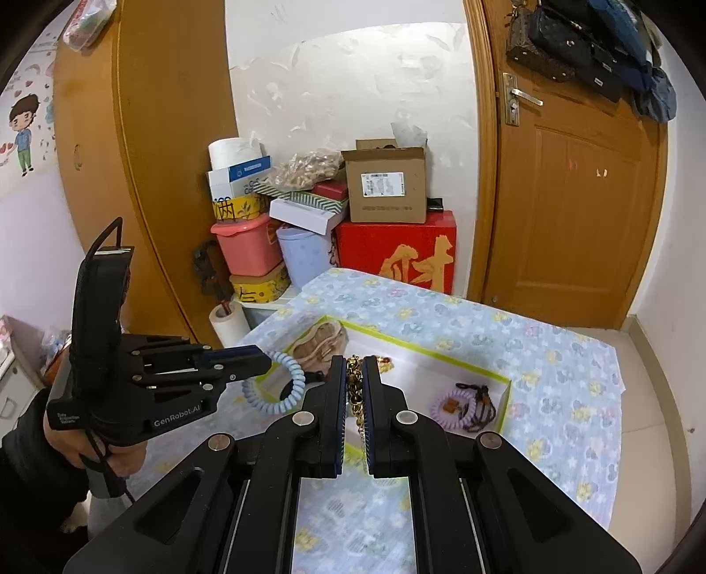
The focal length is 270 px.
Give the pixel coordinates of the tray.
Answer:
(441, 352)

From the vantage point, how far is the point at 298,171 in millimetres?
746

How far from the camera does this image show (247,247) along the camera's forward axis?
0.875m

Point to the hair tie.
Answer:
[283,384]

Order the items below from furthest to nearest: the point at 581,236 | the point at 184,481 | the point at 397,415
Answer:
the point at 581,236 → the point at 397,415 → the point at 184,481

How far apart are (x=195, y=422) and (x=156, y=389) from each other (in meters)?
0.217

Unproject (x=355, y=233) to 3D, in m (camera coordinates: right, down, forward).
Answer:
(0.013, -0.205, 0.872)

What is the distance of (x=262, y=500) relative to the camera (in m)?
0.043

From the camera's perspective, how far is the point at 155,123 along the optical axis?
1.808 feet

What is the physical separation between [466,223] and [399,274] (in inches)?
12.79

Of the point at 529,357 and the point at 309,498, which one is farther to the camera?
the point at 529,357

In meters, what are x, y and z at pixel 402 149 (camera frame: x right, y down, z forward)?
(0.142, -0.411, 0.674)

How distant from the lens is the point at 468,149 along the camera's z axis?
0.764 metres

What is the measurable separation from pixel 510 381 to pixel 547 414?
75mm

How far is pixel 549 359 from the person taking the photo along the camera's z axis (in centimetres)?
31.1

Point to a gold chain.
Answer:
[356,397]

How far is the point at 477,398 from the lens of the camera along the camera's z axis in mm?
273

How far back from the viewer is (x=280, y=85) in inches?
30.85

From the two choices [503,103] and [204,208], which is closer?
[503,103]

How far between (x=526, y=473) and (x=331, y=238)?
2.907ft
